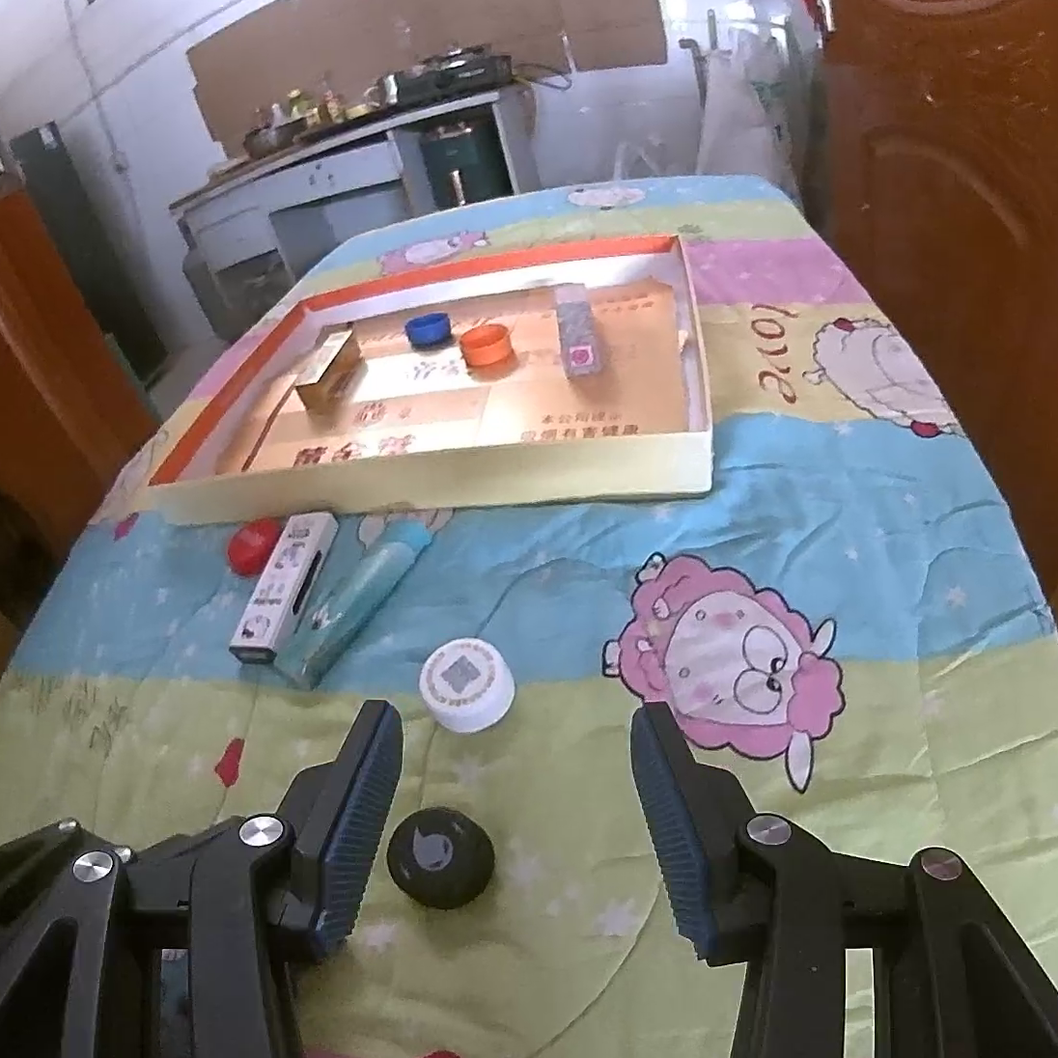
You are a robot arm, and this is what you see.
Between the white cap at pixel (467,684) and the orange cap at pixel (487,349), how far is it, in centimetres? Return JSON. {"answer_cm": 21.0}
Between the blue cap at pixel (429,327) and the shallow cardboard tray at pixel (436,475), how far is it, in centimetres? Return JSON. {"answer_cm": 16.0}
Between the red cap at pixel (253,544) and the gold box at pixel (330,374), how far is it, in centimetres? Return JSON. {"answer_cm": 13.8}
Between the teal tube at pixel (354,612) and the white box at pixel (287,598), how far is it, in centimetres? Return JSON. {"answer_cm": 3.6}
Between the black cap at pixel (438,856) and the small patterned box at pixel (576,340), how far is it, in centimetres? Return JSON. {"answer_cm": 24.9}
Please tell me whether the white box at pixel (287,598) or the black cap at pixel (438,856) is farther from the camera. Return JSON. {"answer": "white box"}
